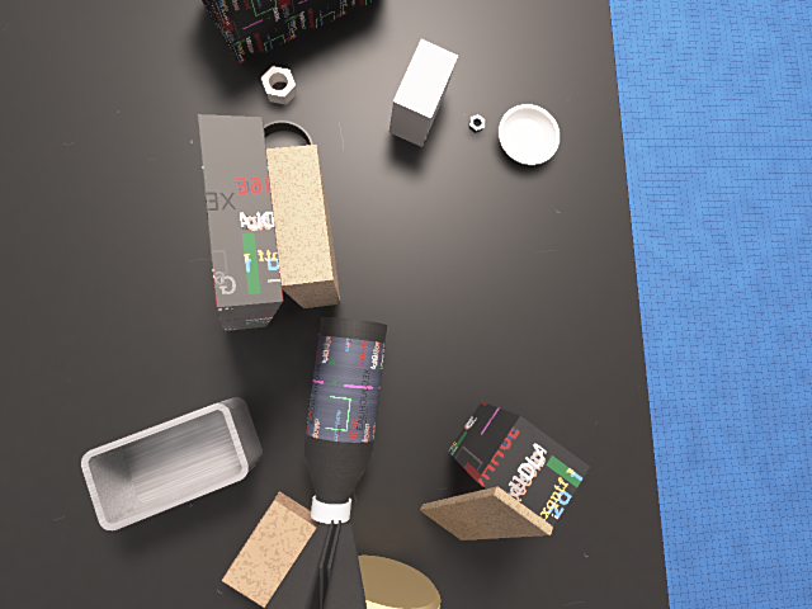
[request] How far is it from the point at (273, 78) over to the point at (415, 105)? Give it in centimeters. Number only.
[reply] 13.7
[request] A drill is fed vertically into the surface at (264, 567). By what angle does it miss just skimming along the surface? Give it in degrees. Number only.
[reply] 90
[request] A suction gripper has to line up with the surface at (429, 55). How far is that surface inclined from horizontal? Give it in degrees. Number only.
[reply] 0
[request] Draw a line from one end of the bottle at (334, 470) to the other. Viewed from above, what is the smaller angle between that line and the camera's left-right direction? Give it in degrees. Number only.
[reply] 84
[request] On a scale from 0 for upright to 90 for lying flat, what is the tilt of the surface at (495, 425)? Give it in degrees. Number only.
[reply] 0
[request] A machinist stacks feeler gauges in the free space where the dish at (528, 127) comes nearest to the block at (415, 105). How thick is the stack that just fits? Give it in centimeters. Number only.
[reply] 5.7
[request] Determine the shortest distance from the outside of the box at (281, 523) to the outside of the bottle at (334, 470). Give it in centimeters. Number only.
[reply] 0.6
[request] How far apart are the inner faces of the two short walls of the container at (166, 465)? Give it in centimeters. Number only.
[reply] 9.6
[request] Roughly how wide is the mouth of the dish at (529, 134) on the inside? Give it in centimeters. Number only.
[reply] 5.1
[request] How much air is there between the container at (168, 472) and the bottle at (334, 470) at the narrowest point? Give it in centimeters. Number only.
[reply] 3.6
